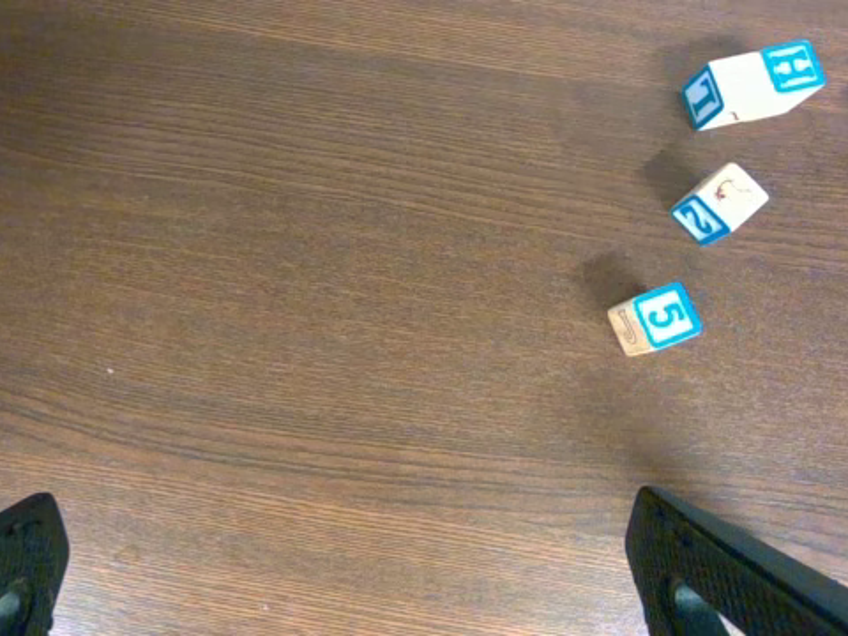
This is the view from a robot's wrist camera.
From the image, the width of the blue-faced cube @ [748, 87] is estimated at 1.6 inches.
